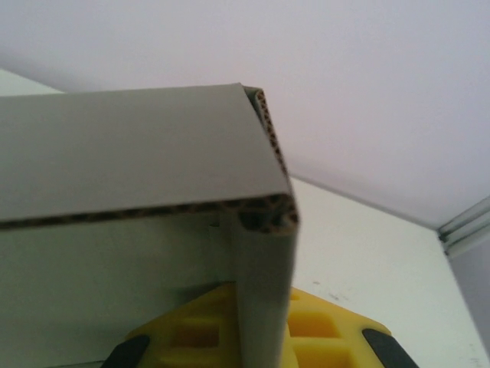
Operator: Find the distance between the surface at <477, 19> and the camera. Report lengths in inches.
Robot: Approximately 11.3 inches
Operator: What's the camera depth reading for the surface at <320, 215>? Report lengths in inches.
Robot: Approximately 16.5 inches
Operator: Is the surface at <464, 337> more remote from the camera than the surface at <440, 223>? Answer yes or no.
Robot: No
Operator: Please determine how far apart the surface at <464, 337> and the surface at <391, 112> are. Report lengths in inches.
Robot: Approximately 12.0 inches
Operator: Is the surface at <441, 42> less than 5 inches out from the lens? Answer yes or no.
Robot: No
